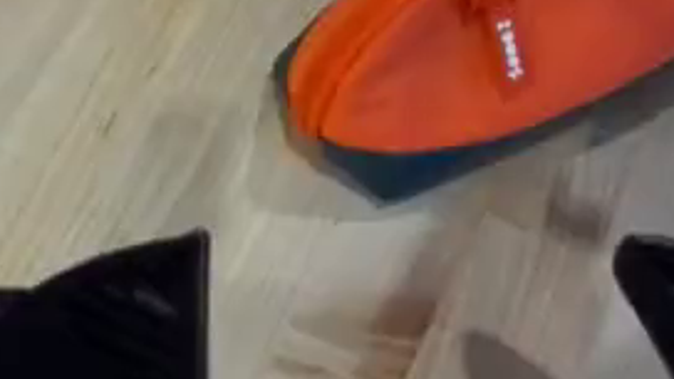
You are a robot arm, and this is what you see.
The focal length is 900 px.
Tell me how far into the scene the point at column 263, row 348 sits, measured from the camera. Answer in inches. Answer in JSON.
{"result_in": 12.9}
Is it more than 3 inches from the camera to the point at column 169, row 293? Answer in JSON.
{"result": true}
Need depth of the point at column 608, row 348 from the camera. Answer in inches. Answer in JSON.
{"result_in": 13.5}
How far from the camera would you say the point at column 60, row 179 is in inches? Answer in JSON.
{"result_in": 13.5}
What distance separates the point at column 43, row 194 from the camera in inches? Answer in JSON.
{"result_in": 13.4}
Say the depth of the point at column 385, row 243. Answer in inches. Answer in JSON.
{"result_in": 13.7}
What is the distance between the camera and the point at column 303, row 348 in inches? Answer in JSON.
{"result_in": 13.0}
